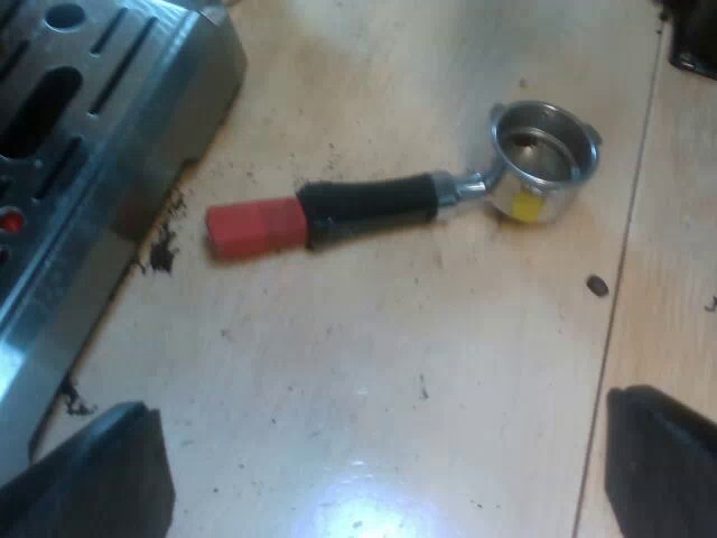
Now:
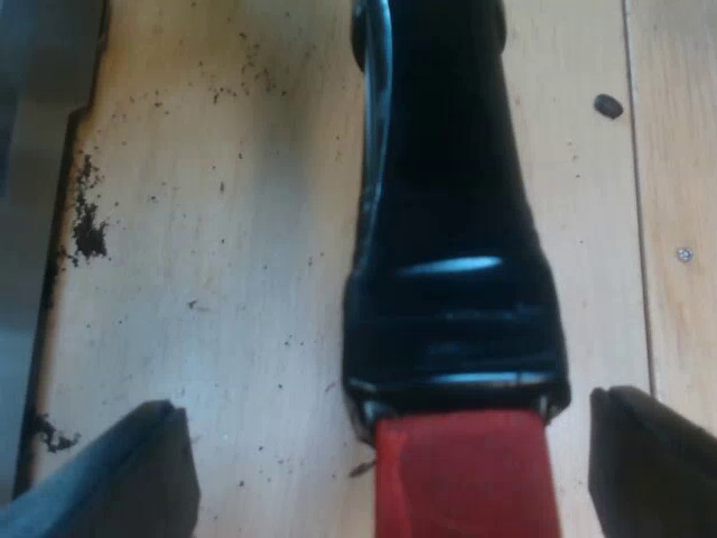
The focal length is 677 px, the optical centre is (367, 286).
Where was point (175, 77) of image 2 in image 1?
[269, 159]
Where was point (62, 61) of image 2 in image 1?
[194, 119]
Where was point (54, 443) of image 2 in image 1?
[74, 407]
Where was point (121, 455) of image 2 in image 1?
on the gripper
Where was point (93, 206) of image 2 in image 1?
[173, 233]
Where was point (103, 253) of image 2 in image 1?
[168, 271]
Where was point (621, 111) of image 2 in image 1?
[607, 292]
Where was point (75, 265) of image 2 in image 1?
[143, 273]
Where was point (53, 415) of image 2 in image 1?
[80, 385]
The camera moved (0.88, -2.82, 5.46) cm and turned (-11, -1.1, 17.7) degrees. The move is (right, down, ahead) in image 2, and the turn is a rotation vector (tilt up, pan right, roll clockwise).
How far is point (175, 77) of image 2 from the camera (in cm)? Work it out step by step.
In image 1: (269, 159)
Lens distortion: small
Corrected for the turn = (269, 159) rotated by (11, 1.1, -17.7) degrees = (221, 57)
Disparity in x = 221 − 175 = 46 px
Pixels from centre = 221 − 367 = -146 px
Depth = (focal length × move right − pixels from centre × move ahead) / disparity = (677 × 0.88 − (-146) × 5.46) / 46 = (595.76 − (-797.16)) / 46 = 1392.92 / 46 = 30.3 cm
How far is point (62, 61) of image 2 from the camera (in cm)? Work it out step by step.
In image 1: (194, 119)
Lens distortion: small
Corrected for the turn = (194, 119) rotated by (11, 1.1, -17.7) degrees = (132, 40)
Disparity in x = 132 − 62 = 70 px
Pixels from centre = 132 − 367 = -235 px
Depth = (focal length × move right − pixels from centre × move ahead) / disparity = (677 × 0.88 − (-235) × 5.46) / 70 = (595.76 − (-1283.1)) / 70 = 1878.86 / 70 = 26.8 cm
